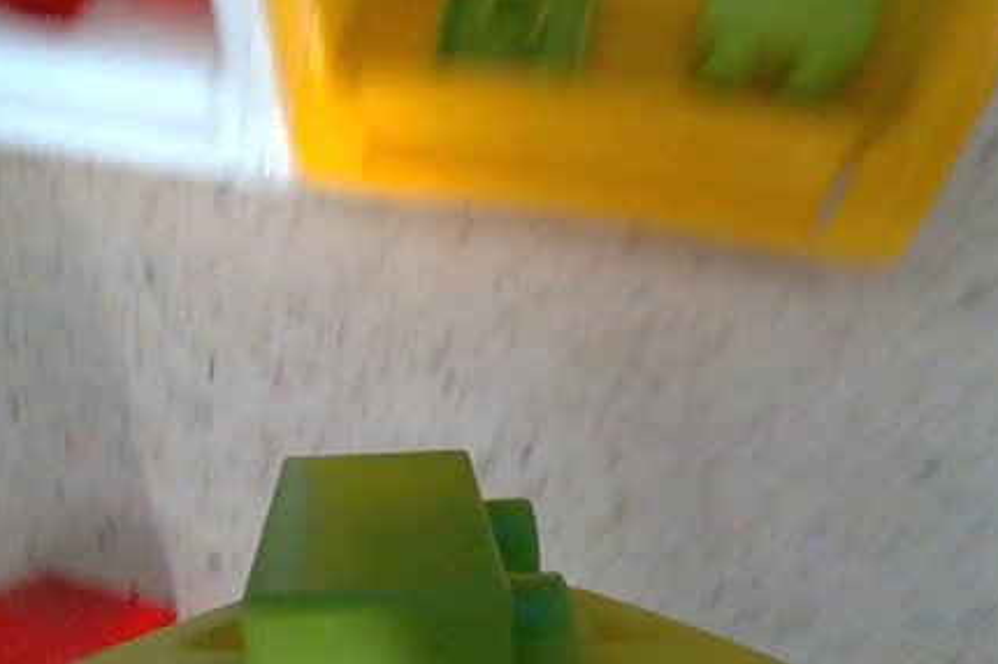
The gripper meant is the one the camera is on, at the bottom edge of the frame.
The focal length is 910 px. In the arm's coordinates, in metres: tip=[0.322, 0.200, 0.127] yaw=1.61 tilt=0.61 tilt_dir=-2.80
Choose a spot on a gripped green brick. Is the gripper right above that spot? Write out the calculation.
Gripped green brick: at (365, 607)
Going straight down, the gripper lands at: (416, 639)
Error right in the image ~ 0.002 m
Error up in the image ~ 0.009 m
Image right, in the arm's axes = (cos(yaw), sin(yaw)) = (cos(1.61), sin(1.61)) = (-0.039, 0.999)
Image up, in the arm's axes = (-sin(yaw), cos(yaw)) = (-0.999, -0.039)
Move = error right * image right + error up * image up = 0.002 * (-0.039, 0.999) + 0.009 * (-0.999, -0.039) = (-0.009, 0.002) m
Target = tip + move = (0.322, 0.200) + (-0.009, 0.002) = (0.313, 0.202) m
Length of the move = sqrt((-0.009)**2 + 0.002**2) = 0.009 m
Lined up (within 0.02 m)? 0.009 < 0.02, so yes
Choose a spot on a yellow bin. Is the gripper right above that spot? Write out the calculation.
Yellow bin: at (586, 177)
Going straight down, the gripper lands at: (416, 639)
Error right in the image ~ 0.018 m
Error up in the image ~ 0.067 m
Image right, in the arm's axes = (cos(yaw), sin(yaw)) = (cos(1.61), sin(1.61)) = (-0.039, 0.999)
Image up, in the arm's axes = (-sin(yaw), cos(yaw)) = (-0.999, -0.039)
Move = error right * image right + error up * image up = 0.018 * (-0.039, 0.999) + 0.067 * (-0.999, -0.039) = (-0.068, 0.015) m
Target = tip + move = (0.322, 0.200) + (-0.068, 0.015) = (0.254, 0.215) m
Length of the move = sqrt((-0.068)**2 + 0.015**2) = 0.070 m
Lined up (within 0.02 m)? 0.070 >= 0.02, so no
